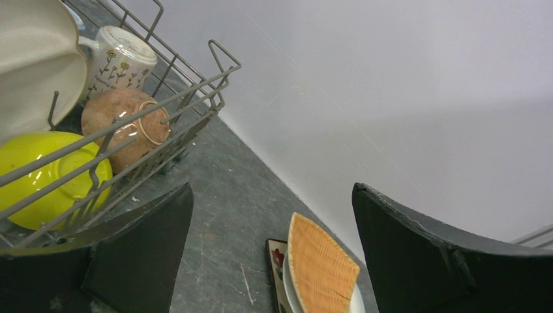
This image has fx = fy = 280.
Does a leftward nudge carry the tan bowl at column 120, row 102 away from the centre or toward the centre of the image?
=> away from the centre
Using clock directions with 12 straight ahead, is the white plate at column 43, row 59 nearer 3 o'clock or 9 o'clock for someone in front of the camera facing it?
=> 3 o'clock
